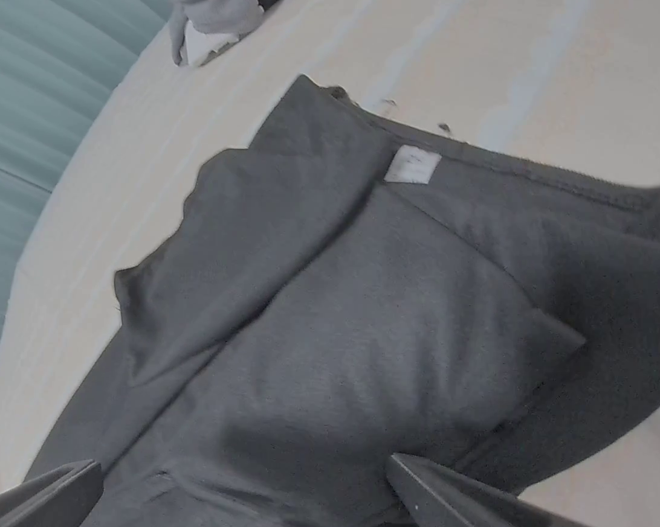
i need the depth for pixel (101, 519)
12.3 centimeters
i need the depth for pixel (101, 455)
14.4 centimeters
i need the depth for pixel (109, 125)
62.8 centimeters
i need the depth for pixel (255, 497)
9.1 centimeters
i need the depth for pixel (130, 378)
15.6 centimeters
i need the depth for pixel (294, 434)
9.8 centimeters
